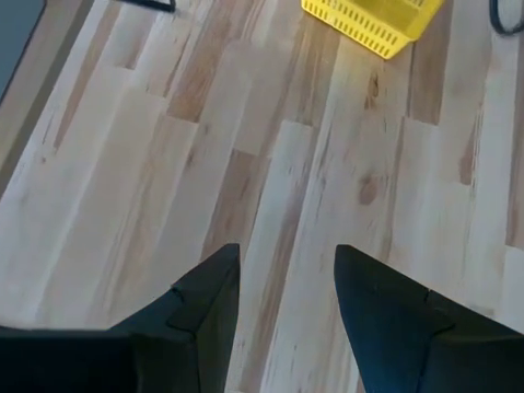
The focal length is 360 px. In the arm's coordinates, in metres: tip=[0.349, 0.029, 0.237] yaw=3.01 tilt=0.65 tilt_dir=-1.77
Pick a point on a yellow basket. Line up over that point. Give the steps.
Yellow basket: pixel (384, 23)
Where the gripper would land: (261, 293)
Offset right in the image ~ 0.132 m
Offset up in the image ~ 0.282 m
Image right, in the arm's axes = (cos(yaw), sin(yaw)) = (cos(3.01), sin(3.01)) = (-0.991, 0.131)
Image up, in the arm's axes = (-sin(yaw), cos(yaw)) = (-0.131, -0.991)
Move = offset right * image right + offset up * image up = 0.132 * (-0.991, 0.131) + 0.282 * (-0.131, -0.991) = (-0.168, -0.262) m
Target = tip + move = (0.349, 0.029) + (-0.168, -0.262) = (0.181, -0.233) m
Distance to move = sqrt((-0.168)**2 + (-0.262)**2) = 0.311 m
Lined up before moving (within 0.02 m)? 0.311 >= 0.02, so no
